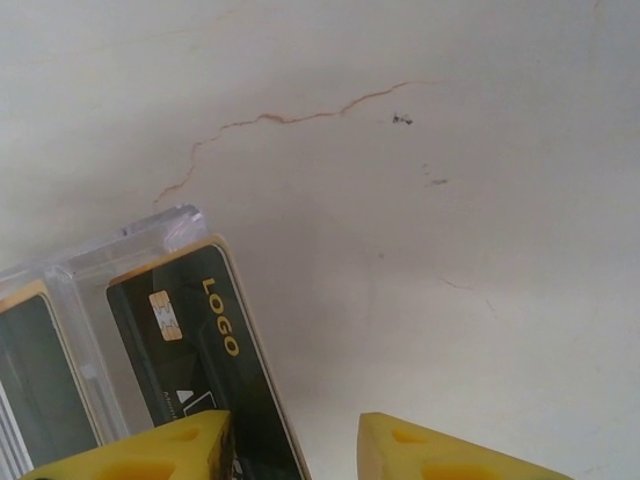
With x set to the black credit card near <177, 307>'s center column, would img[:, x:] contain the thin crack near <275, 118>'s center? yes
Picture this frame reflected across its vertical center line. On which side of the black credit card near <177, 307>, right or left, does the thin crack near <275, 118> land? left
